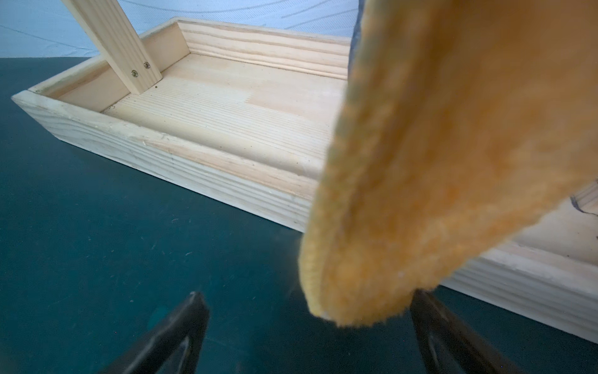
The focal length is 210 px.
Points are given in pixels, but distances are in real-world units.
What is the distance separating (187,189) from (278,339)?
0.15 metres

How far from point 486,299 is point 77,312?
284mm

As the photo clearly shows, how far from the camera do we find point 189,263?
0.558 ft

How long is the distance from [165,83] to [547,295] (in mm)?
447

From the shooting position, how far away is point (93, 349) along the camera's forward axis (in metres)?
0.14

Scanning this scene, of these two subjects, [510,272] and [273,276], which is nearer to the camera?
[510,272]

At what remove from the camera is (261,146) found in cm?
23.8

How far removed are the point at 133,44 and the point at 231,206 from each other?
25.6 centimetres

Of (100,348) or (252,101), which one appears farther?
(252,101)

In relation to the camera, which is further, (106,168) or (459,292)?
(106,168)

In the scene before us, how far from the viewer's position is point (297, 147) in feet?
0.77

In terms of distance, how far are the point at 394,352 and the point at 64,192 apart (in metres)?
0.32

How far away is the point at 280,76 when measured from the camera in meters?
0.32

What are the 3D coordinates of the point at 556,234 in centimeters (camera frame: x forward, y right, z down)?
(16.4, 21.0, 3.6)

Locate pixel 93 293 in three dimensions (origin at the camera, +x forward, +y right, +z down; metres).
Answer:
(0.161, -0.150, 0.072)

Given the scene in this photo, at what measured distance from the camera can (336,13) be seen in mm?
335

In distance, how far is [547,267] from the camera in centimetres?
10.9

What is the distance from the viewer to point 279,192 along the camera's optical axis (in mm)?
153

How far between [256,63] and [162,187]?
0.783 ft

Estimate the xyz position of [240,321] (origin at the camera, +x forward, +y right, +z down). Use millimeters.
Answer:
(146, -39, 84)

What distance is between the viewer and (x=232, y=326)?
0.14m

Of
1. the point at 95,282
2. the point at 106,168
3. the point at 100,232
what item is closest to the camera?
the point at 95,282

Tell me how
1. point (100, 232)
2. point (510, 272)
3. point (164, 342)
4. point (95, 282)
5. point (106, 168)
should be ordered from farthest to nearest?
point (106, 168) > point (100, 232) > point (95, 282) > point (510, 272) > point (164, 342)
